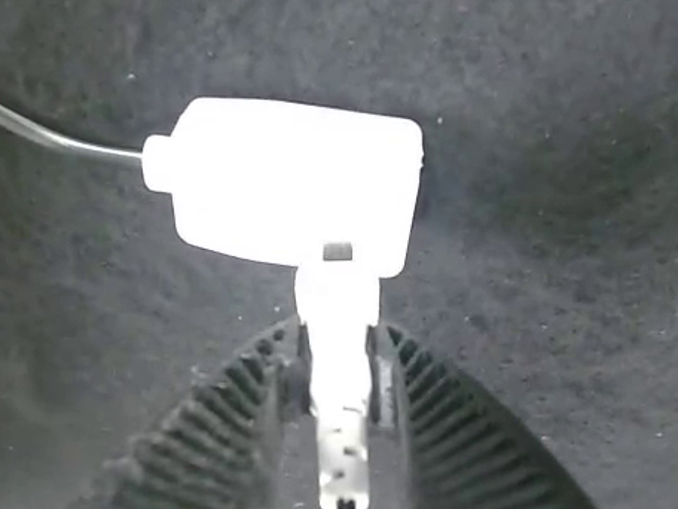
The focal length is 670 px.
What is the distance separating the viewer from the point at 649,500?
0.205m

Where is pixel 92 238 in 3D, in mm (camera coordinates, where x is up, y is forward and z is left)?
(4, 171, 61)

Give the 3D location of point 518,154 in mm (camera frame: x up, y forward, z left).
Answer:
(21, 140, -38)

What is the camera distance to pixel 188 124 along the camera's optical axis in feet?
0.446

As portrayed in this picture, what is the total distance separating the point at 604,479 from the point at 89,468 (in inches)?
6.63

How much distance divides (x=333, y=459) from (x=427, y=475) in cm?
3.3

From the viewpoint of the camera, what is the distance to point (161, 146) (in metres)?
0.137

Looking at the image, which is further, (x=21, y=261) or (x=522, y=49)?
(x=21, y=261)

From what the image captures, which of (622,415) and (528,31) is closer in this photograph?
(528,31)

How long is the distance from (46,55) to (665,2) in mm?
120

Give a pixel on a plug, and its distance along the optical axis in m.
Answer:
(339, 418), 0.122 m

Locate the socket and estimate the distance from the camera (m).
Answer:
(290, 197), 0.133 m

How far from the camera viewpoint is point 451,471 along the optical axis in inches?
3.63

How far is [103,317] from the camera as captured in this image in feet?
0.618

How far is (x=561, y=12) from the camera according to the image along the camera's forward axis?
121 mm

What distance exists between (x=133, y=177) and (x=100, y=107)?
1.7 cm

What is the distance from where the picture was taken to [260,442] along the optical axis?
9.8 cm

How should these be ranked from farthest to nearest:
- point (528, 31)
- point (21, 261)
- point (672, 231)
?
1. point (21, 261)
2. point (672, 231)
3. point (528, 31)

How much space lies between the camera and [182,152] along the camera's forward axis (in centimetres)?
13.4
